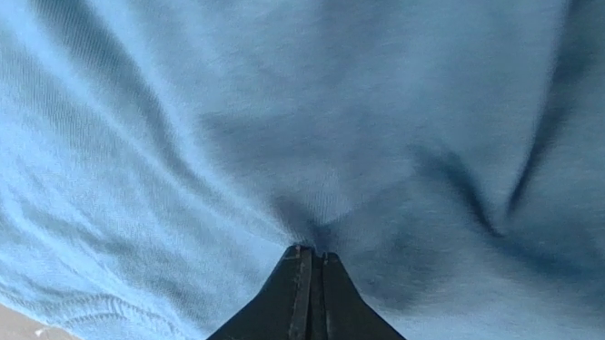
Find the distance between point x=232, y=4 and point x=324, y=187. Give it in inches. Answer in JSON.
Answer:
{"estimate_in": 1.9}
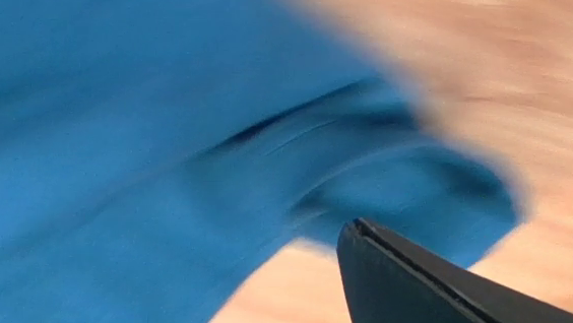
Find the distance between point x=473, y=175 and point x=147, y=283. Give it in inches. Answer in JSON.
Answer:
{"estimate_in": 6.3}
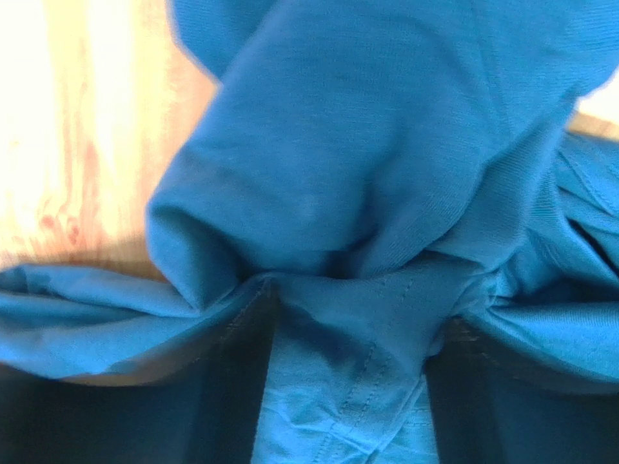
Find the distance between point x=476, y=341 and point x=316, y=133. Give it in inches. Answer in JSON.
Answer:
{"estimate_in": 2.7}
